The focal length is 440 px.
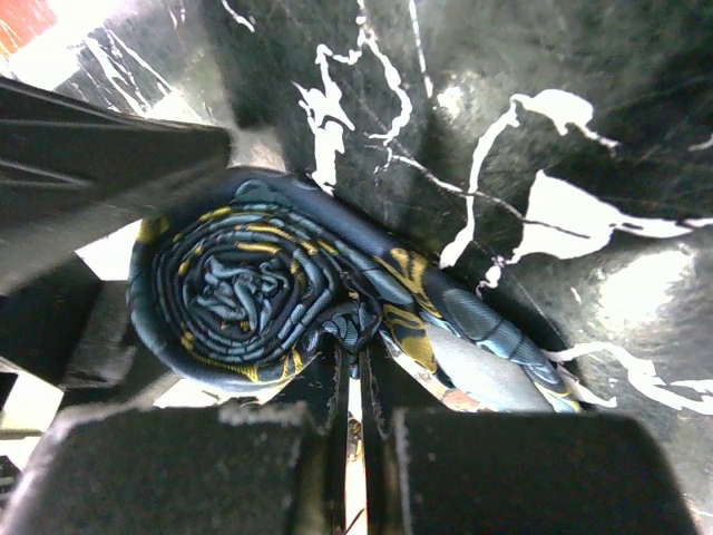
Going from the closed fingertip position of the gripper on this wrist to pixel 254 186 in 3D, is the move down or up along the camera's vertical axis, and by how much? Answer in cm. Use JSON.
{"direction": "up", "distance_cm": 4.3}

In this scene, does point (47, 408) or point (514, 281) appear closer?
point (514, 281)

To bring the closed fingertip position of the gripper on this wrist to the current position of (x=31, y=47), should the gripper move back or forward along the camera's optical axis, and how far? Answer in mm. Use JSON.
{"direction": "forward", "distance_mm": 57}

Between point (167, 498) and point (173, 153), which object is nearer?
point (167, 498)

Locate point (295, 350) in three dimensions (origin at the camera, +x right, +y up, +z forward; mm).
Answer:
(-17, -21, 116)

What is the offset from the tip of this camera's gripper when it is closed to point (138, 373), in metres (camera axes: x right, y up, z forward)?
(-0.083, -0.020, 0.016)

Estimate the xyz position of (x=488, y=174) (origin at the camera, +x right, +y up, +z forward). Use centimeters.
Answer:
(2.0, 1.5, 6.7)

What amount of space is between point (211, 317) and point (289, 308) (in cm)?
2.2

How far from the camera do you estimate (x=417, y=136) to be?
7.1 centimetres

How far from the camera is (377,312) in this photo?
118mm

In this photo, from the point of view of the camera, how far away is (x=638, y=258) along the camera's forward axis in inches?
2.37

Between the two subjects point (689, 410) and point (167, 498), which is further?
point (689, 410)

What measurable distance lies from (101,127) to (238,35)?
0.054 m

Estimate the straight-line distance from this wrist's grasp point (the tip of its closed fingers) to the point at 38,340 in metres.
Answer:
0.118

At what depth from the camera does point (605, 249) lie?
63mm

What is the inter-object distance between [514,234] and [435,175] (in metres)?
0.017

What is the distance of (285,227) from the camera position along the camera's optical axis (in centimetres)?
11.6

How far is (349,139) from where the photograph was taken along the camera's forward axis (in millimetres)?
86

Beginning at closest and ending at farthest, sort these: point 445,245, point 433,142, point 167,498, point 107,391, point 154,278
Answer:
point 167,498 → point 433,142 → point 445,245 → point 154,278 → point 107,391

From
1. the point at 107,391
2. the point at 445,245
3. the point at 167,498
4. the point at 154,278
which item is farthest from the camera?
the point at 107,391

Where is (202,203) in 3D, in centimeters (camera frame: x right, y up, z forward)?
(-4.4, 1.9, 12.0)

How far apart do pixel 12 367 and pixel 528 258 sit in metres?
0.170

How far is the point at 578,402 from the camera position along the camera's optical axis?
4.39 inches

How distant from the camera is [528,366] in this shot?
10.0 cm

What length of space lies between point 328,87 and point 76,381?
15.7 centimetres

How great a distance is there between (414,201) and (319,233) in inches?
1.39

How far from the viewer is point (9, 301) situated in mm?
146
